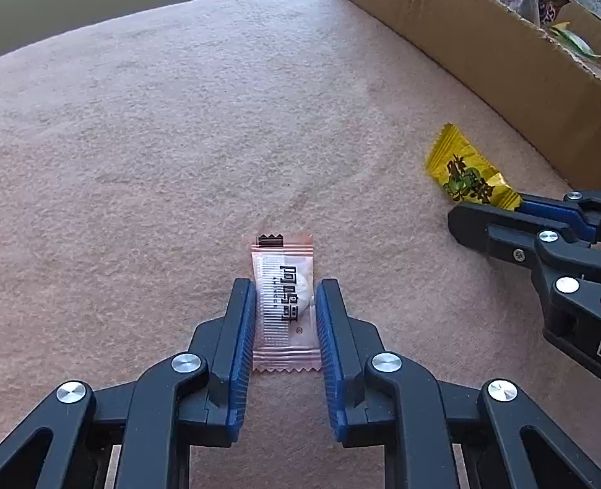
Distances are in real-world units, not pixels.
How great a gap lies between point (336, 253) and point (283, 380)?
0.170 feet

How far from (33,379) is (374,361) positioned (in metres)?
0.109

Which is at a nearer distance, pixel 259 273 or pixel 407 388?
pixel 407 388

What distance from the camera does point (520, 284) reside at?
5.51 inches

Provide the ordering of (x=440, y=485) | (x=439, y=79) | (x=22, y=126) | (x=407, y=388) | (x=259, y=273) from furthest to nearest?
(x=439, y=79) > (x=22, y=126) > (x=259, y=273) > (x=407, y=388) > (x=440, y=485)

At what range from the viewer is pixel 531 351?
4.93 inches

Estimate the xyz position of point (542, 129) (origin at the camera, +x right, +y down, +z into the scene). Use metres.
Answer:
(0.137, -0.059, 0.176)

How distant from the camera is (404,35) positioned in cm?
22.7

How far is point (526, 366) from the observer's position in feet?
0.401

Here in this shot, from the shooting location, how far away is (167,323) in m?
0.120

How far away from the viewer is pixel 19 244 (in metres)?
0.123

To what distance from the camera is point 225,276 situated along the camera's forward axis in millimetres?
133

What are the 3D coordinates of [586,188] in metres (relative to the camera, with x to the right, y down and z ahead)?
(0.161, -0.025, 0.168)

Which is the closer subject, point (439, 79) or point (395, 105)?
point (395, 105)

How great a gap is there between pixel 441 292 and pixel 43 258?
153 millimetres

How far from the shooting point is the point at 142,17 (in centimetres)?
21.1

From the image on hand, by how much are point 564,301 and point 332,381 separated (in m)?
0.064

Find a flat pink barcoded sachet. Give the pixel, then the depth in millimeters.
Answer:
(285, 301), 127 millimeters
